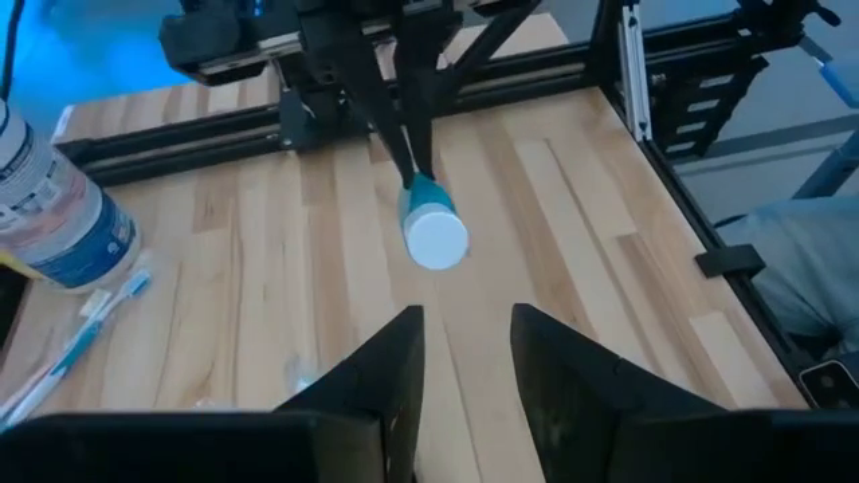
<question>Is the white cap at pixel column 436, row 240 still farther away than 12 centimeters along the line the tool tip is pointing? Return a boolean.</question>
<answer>false</answer>
